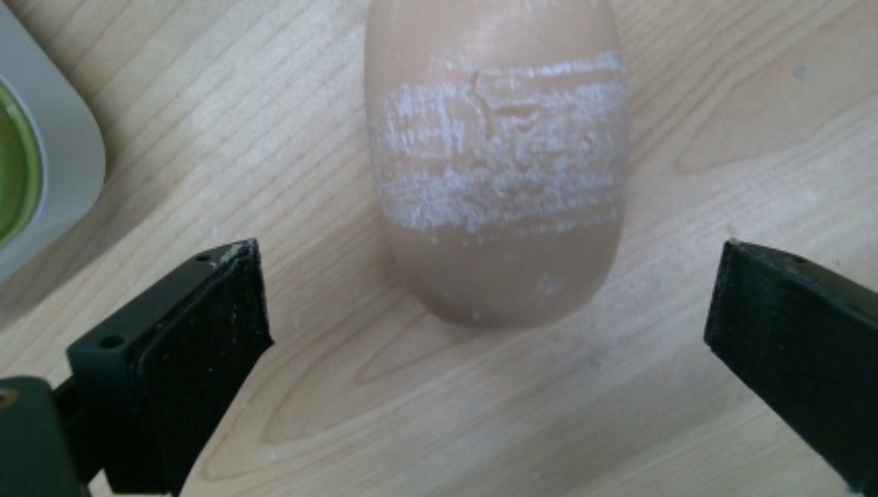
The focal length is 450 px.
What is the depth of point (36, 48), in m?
0.104
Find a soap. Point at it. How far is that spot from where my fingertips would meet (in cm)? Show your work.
Where the fingertips would meet: at (479, 256), depth ≈ 11.2 cm
Soap: at (498, 88), depth ≈ 8.7 cm
Forward = object depth - fingertip depth = 8.7 - 11.2 = -2.5 cm
Right of the fingertips ≈ 0.1 cm
Down from the fingertips ≈ -3.3 cm
Total distance = sqrt(forward^2 + right^2 + down^2) = sqrt((-2.5)^2 + 0.1^2 + (-3.3)^2) = 4.1 cm
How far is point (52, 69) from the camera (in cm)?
10.5
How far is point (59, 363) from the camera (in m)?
0.143
